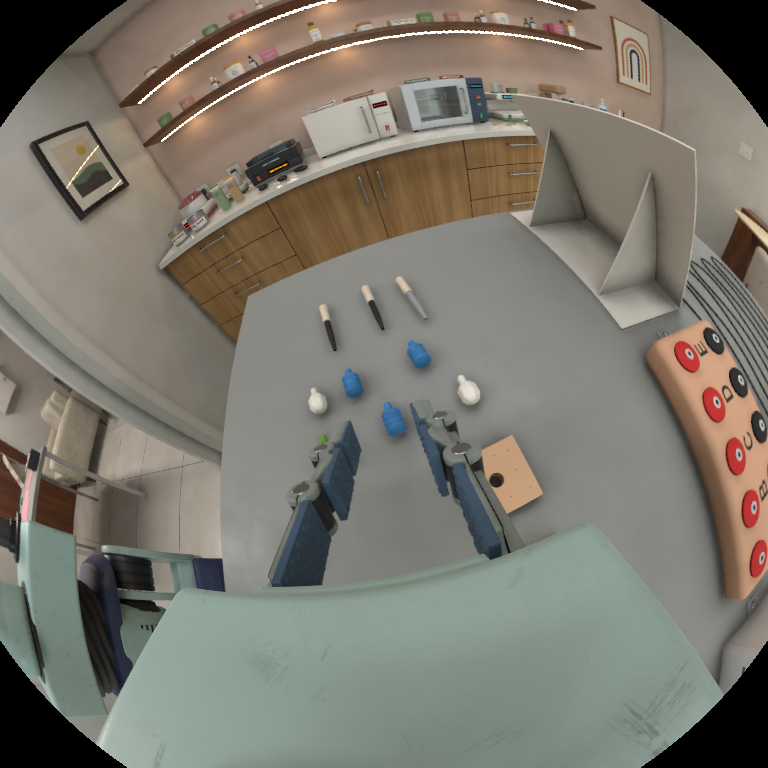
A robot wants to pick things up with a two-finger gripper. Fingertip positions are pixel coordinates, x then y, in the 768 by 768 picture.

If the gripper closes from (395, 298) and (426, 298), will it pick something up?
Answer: Yes

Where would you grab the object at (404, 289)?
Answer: [[400, 304], [423, 295]]

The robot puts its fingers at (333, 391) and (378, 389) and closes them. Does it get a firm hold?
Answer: Yes

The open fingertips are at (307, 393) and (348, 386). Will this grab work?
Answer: No

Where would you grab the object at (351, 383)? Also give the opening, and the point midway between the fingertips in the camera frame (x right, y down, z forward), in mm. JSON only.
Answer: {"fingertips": [[337, 394], [373, 380]], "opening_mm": 38, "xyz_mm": [-29, 4, 277]}

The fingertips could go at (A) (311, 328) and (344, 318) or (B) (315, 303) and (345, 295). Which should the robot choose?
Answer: A

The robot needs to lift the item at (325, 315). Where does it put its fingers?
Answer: [[318, 333], [341, 322]]

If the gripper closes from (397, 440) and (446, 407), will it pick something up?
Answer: No

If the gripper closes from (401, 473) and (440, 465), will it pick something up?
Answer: No

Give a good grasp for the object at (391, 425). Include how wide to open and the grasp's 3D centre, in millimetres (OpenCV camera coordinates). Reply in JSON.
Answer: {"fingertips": [[374, 427], [415, 412]], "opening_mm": 39, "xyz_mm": [10, 33, 247]}

